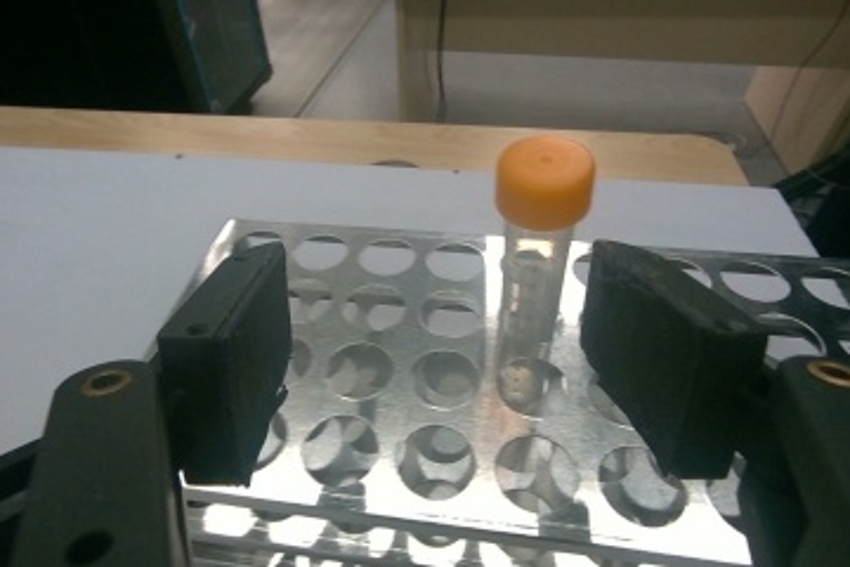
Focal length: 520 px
Seen from the camera, the orange cap lies at a depth of 10.7 centimeters.
A gripper closing on the orange cap needs an opening of about 1.9 centimeters.
